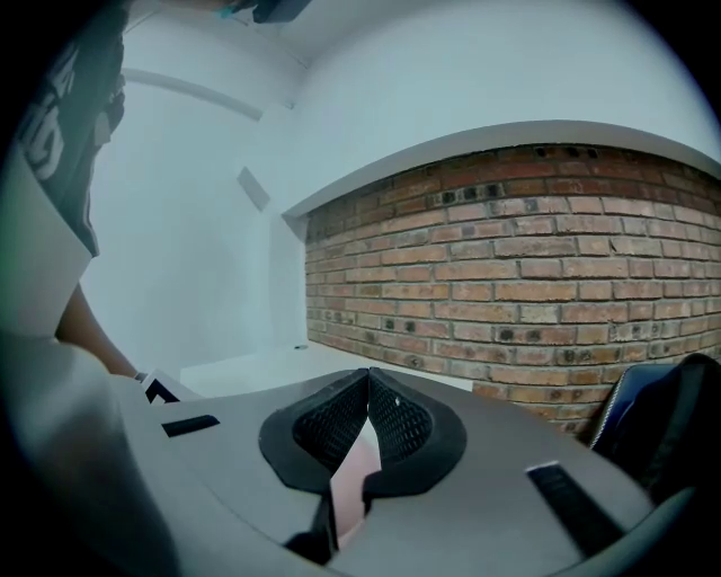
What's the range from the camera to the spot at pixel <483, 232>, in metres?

0.415 m

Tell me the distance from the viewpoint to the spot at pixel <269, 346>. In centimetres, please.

76.2 cm

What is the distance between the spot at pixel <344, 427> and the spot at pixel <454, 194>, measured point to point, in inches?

23.5 in

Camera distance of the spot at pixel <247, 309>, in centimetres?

69.8 cm

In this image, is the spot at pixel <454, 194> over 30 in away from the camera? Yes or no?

no

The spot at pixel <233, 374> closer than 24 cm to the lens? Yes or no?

no

